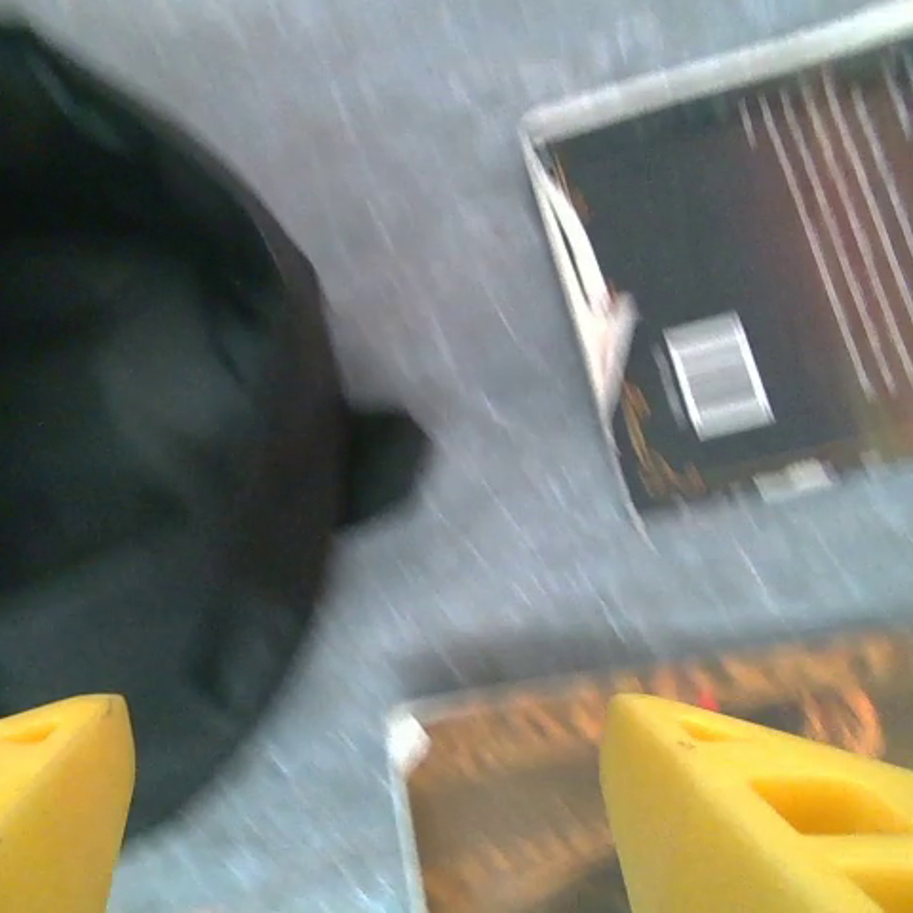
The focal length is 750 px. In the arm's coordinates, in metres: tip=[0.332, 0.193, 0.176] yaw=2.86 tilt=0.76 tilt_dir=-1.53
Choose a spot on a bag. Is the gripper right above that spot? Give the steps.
Bag: at (27, 466)
Spot straight below the gripper: (510, 678)
Error right in the image ≈ -0.174 m
Error up in the image ≈ 0.077 m
Image right, in the arm's axes = (cos(yaw), sin(yaw)) = (cos(2.86), sin(2.86)) = (-0.961, 0.278)
Image up, in the arm's axes = (-sin(yaw), cos(yaw)) = (-0.278, -0.961)
Move = error right × image right + error up × image up = -0.174 × (-0.961, 0.278) + 0.077 × (-0.278, -0.961) = (0.146, -0.122) m
New position = tip + move = (0.332, 0.193) + (0.146, -0.122) = (0.478, 0.071) m
Distance to move = √(0.146² + (-0.122)²) = 0.190 m
Lined up (within 0.02 m)? 0.190 ≥ 0.02, so no
